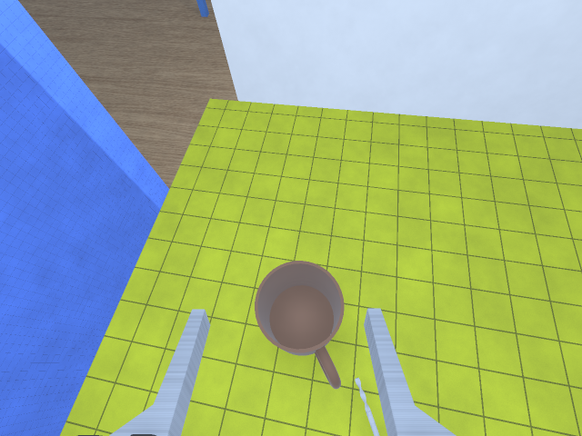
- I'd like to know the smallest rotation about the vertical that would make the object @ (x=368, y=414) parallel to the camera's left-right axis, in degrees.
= 74
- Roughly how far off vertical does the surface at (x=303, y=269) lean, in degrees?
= 0
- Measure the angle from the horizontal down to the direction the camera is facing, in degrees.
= 62
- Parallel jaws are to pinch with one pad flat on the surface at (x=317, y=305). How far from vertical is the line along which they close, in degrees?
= 0
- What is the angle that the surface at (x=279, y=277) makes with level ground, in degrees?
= 90
